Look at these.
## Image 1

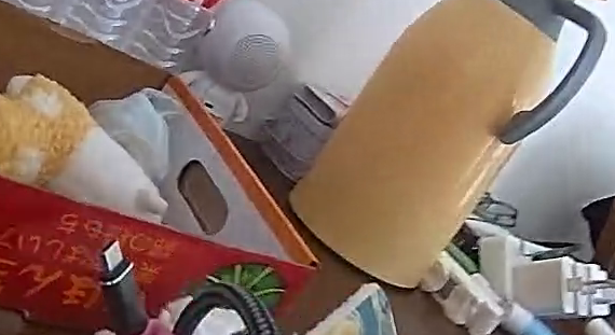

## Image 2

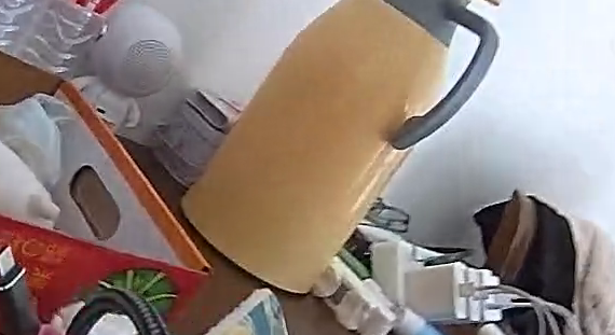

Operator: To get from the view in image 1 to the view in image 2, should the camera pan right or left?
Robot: right
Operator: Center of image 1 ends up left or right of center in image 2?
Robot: left
